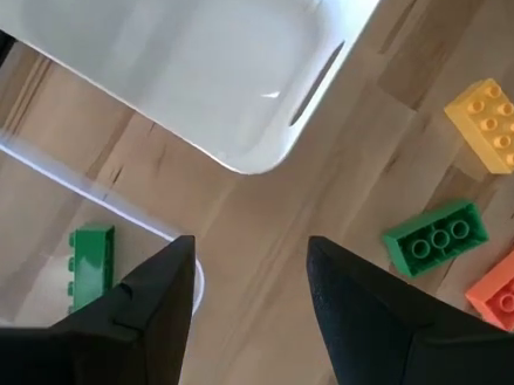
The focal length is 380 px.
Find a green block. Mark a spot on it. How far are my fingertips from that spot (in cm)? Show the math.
Where the fingertips would meet: pixel (257, 256), depth ≈ 11.0 cm
Green block: pixel (445, 232), depth ≈ 26.9 cm
Ahead = object depth - fingertip depth = 26.9 - 11.0 = 15.9 cm
Right of the fingertips ≈ 14.9 cm
Down from the fingertips ≈ 1.1 cm
Straight-line distance = √(ahead² + right² + down²) = √(15.9² + 14.9² + 1.1²) = 21.8 cm
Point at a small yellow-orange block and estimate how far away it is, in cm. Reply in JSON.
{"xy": [489, 122], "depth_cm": 26.8}
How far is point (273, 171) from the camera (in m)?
0.28
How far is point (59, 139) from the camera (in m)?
0.27
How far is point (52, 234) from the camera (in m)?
0.27
